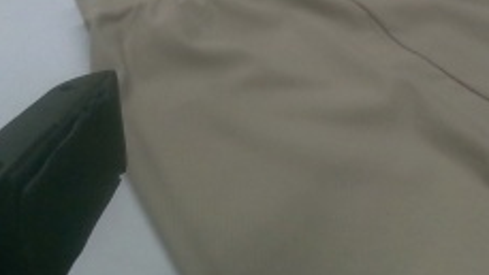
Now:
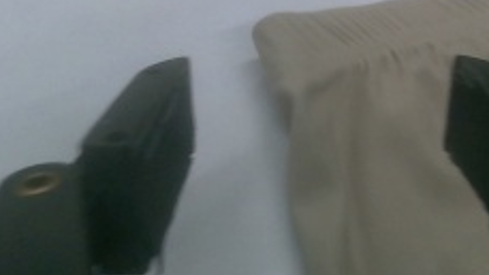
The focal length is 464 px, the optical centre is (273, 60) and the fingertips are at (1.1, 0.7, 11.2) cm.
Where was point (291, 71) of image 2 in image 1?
[91, 9]
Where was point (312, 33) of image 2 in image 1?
out of view
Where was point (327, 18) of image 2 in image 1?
out of view
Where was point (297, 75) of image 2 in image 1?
[94, 11]
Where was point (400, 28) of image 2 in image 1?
out of view
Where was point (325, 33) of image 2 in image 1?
out of view
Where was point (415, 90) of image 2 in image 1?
[183, 10]
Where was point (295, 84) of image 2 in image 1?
[92, 15]
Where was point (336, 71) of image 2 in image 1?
[126, 8]
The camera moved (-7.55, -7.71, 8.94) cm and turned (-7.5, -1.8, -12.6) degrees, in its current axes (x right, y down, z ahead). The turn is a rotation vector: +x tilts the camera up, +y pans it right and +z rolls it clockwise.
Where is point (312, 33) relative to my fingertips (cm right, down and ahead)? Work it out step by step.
Match in image 1: out of view, so can't triangulate
Depth by eye ≈ 16.2 cm
Right of the camera = (x - centre x) × depth / focal length = (312 - 273) × 16.2 / 464 = 1.4 cm
Down from the camera = (y - centre y) × depth / focal length = (33 - 60) × 16.2 / 464 = -0.9 cm
Offset = (right, down, depth) - fingertips = (1.4, -0.9, 16.2) - (1.1, 0.7, 11.2) = (0.3, -1.6, 5.0) cm
Between the fingers? no
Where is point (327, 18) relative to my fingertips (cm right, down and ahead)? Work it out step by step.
Match in image 1: out of view, so can't triangulate
Depth by eye ≈ 16.7 cm
Right of the camera = (x - centre x) × depth / focal length = (327 - 273) × 16.7 / 464 = 1.9 cm
Down from the camera = (y - centre y) × depth / focal length = (18 - 60) × 16.7 / 464 = -1.5 cm
Offset = (right, down, depth) - fingertips = (1.9, -1.5, 16.7) - (1.1, 0.7, 11.2) = (0.8, -2.2, 5.5) cm
Between the fingers? no
